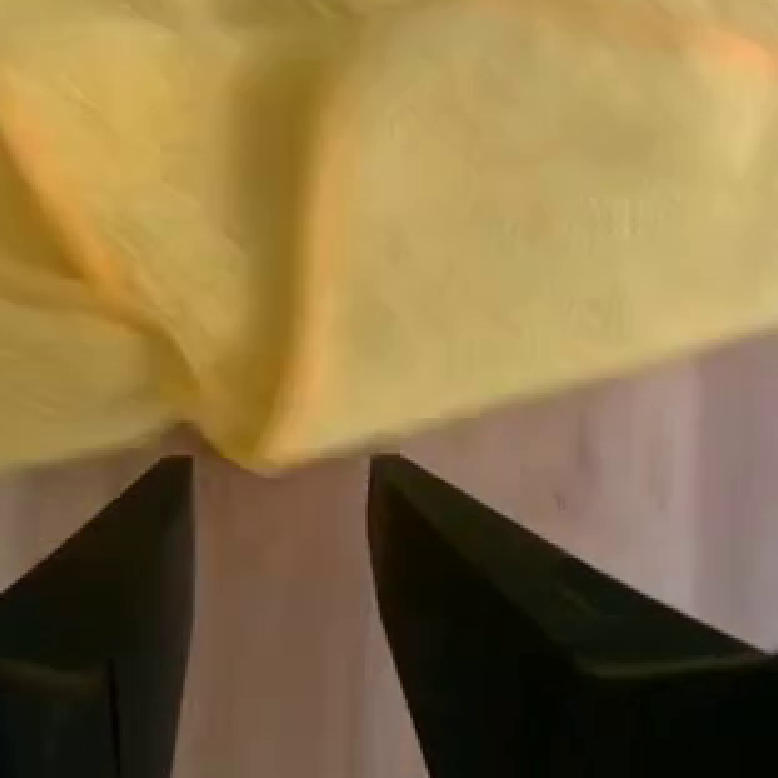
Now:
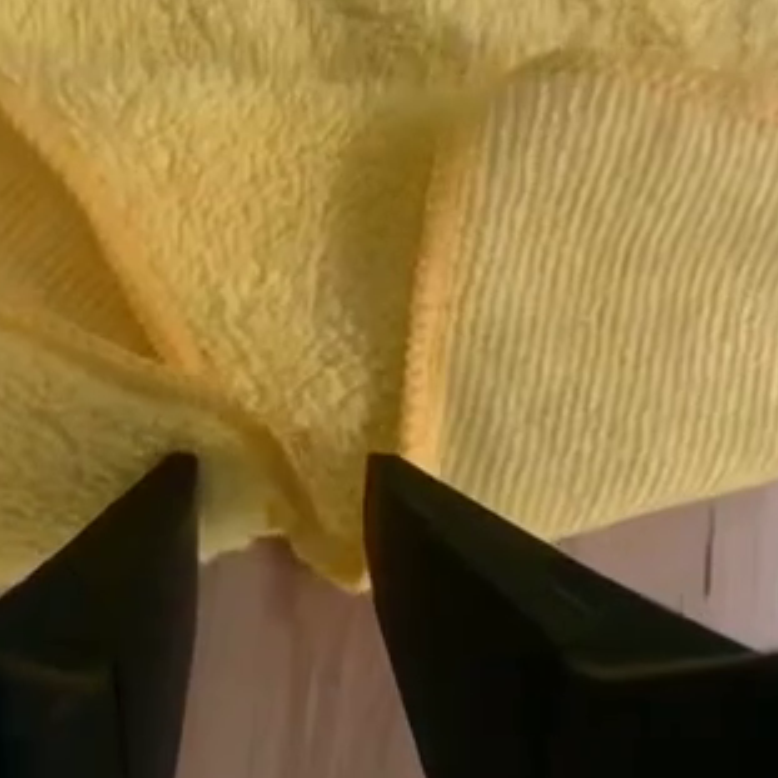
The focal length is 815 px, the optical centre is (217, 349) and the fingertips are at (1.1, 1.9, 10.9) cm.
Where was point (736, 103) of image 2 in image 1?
[590, 37]
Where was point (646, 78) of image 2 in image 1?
[511, 18]
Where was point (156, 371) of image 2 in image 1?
[76, 288]
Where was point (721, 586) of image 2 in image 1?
[597, 472]
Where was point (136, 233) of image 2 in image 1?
[57, 167]
